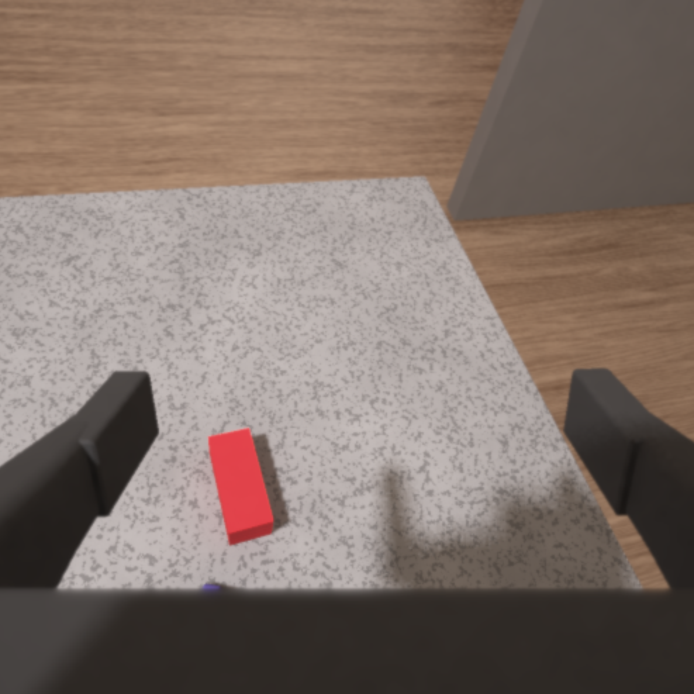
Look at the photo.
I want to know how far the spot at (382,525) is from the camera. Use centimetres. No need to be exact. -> 37 cm
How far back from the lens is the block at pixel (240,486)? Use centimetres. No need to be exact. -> 34 cm
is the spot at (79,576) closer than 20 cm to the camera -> no
